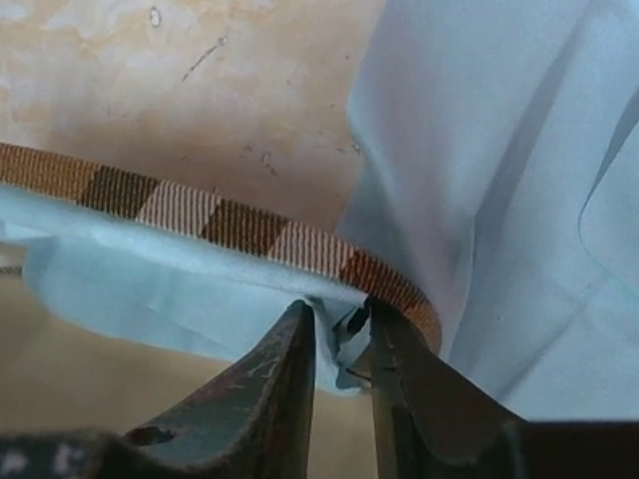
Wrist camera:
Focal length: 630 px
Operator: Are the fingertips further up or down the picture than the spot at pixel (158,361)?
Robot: up
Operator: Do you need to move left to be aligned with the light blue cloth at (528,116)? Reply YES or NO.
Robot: NO
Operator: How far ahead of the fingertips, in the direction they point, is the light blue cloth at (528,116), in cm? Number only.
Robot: 4.6
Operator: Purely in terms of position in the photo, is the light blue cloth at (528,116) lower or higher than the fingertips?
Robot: higher
